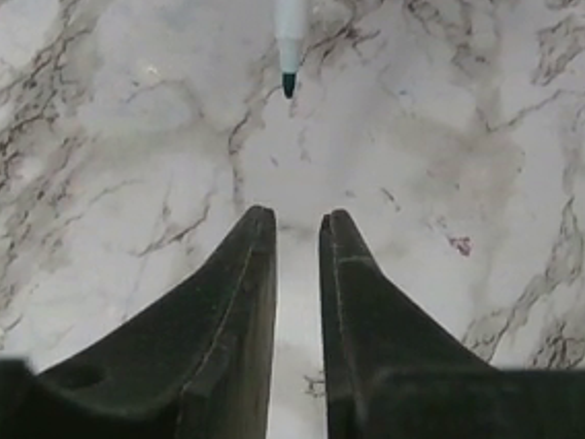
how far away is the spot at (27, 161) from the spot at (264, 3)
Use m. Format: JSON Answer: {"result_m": 0.111}
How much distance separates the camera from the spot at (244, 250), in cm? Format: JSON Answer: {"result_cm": 12.4}
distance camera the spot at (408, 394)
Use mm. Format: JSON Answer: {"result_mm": 35}
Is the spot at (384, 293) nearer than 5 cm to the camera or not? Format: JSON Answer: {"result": false}
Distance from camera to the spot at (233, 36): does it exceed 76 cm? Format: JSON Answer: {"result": false}
